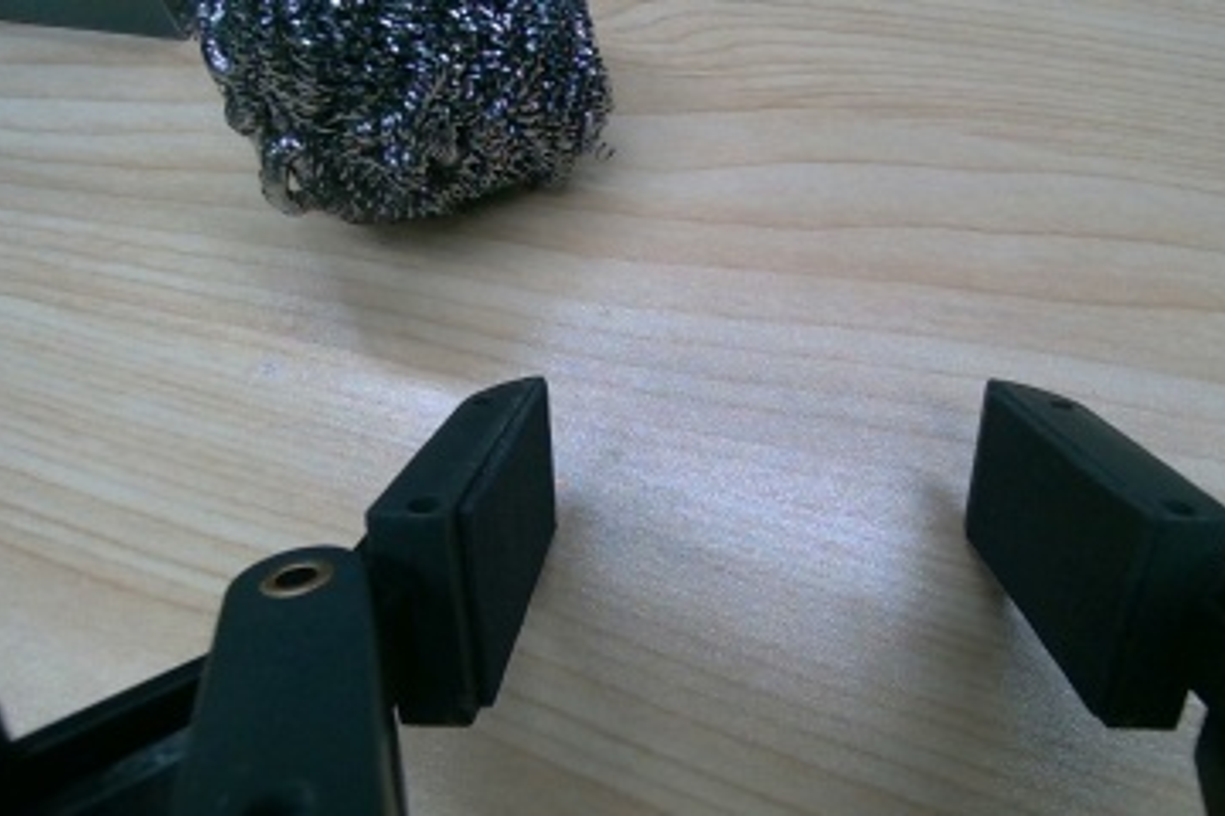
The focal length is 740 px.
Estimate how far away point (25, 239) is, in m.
0.133
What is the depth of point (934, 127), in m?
0.149
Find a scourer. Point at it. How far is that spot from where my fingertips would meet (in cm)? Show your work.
Where the fingertips would meet: at (761, 450), depth ≈ 11.2 cm
Scourer: at (406, 103), depth ≈ 10.1 cm
Ahead = object depth - fingertip depth = 10.1 - 11.2 = -1.1 cm
Right of the fingertips ≈ -4.9 cm
Down from the fingertips ≈ -4.8 cm
Distance = √(ahead² + right² + down²) = √((-1.1)² + (-4.9)² + (-4.8)²) = 6.9 cm
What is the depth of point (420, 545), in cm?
6.4
